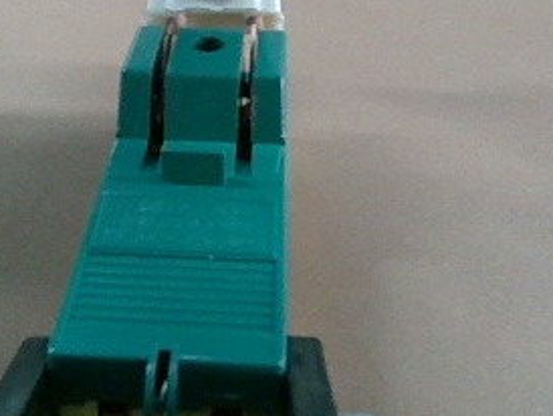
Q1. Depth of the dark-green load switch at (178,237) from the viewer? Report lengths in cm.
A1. Close to 16.5 cm.

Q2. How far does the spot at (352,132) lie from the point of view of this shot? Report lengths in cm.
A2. The camera is 25.8 cm from the spot at (352,132).

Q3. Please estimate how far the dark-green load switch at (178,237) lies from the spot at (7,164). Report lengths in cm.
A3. Close to 9.4 cm.

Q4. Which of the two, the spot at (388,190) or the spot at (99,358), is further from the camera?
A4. The spot at (388,190).

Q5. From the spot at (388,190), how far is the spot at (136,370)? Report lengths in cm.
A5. Estimated: 11.3 cm.

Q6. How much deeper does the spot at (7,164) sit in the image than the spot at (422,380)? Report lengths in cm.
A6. That's about 5.6 cm.

